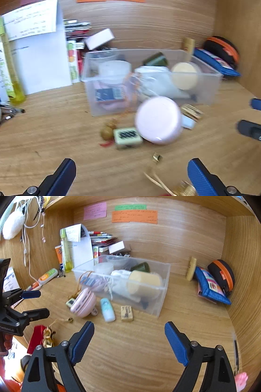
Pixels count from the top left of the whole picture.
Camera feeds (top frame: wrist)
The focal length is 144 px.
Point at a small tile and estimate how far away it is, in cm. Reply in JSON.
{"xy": [128, 135], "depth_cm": 19.1}
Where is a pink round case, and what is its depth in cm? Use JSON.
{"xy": [158, 119], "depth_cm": 17.6}
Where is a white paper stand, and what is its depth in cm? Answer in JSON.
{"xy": [38, 57], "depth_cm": 25.7}
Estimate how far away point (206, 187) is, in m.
0.07
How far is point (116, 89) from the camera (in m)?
0.21
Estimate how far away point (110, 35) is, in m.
0.33
